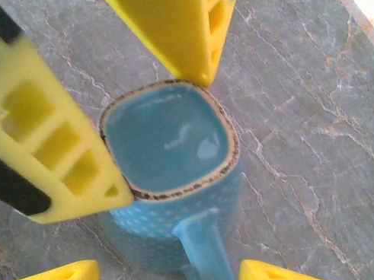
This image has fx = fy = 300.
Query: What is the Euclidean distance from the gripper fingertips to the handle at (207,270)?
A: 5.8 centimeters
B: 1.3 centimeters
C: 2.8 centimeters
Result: C
